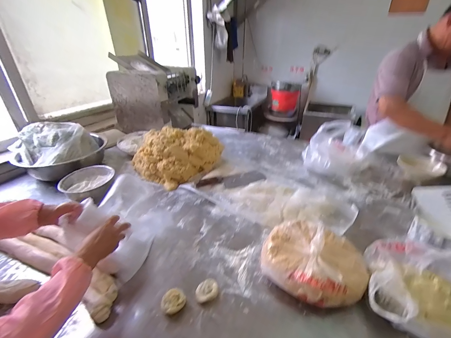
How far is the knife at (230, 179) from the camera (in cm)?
89.3
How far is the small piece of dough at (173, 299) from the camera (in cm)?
52.0
